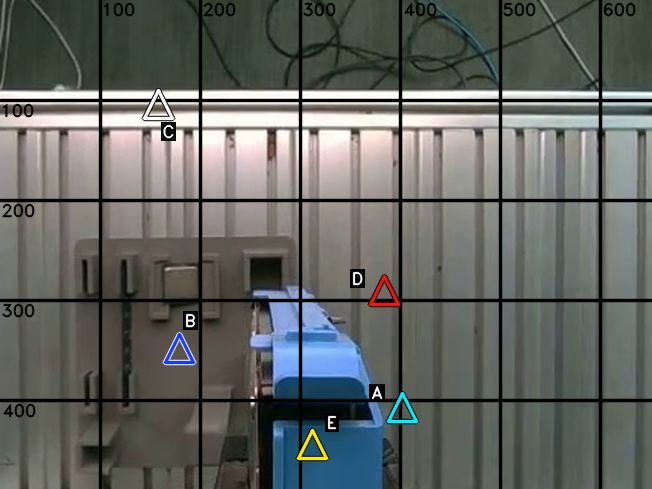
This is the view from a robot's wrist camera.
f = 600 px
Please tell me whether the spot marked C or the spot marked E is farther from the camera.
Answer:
The spot marked C.
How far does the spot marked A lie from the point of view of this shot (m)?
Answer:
0.587 m.
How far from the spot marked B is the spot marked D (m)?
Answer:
0.204 m.
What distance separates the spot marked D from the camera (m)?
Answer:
0.583 m.
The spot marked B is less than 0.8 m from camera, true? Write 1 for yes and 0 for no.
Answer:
1
